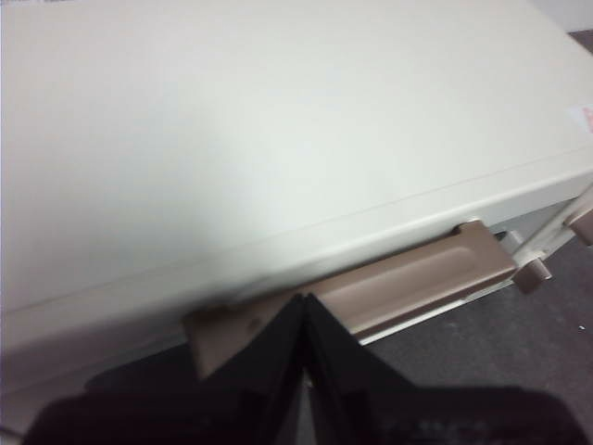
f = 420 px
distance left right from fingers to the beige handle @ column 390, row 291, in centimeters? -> That's 3.3 cm right.
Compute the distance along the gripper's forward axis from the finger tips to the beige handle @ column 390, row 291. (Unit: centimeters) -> Approximately 3.8 cm.
